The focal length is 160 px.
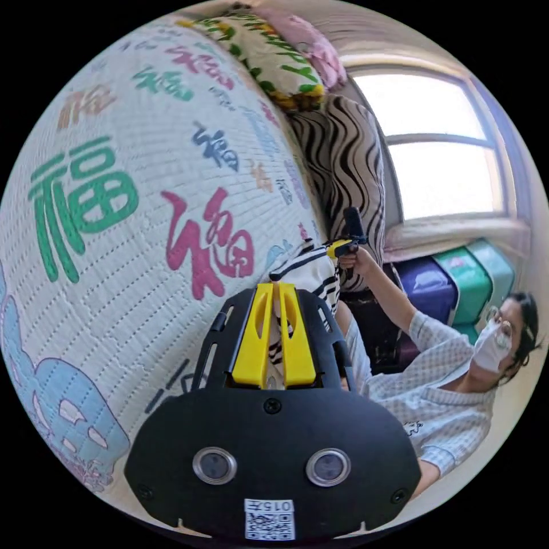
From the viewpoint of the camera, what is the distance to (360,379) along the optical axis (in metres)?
0.529

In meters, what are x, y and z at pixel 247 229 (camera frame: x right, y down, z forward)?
(-0.042, -0.074, 0.227)

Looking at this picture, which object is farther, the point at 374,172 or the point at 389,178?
the point at 389,178

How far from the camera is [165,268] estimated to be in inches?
4.77

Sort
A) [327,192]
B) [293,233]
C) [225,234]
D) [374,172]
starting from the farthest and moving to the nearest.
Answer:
[327,192], [374,172], [293,233], [225,234]

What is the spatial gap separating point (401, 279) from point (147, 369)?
1278 mm

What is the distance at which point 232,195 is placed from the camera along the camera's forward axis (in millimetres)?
204

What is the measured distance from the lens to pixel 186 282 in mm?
139

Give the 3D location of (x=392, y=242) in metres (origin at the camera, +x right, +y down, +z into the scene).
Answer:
(0.902, -0.295, 1.046)

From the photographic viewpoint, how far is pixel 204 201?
16.1cm

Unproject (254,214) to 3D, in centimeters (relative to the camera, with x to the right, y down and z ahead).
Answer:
(-3.5, -10.6, 24.6)

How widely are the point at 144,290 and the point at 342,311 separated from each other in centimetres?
75.2

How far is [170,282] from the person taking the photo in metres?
0.125

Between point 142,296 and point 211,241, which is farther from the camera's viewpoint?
point 211,241

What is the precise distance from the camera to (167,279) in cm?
12.2

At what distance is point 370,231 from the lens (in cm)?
72.1

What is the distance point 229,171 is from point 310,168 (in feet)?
2.758

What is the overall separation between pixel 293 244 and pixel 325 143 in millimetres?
823

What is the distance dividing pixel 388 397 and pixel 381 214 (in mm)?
872

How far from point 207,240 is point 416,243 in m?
1.411

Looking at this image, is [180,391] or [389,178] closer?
[180,391]

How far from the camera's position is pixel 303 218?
1.568 ft

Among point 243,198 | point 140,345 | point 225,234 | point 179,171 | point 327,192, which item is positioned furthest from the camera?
point 327,192
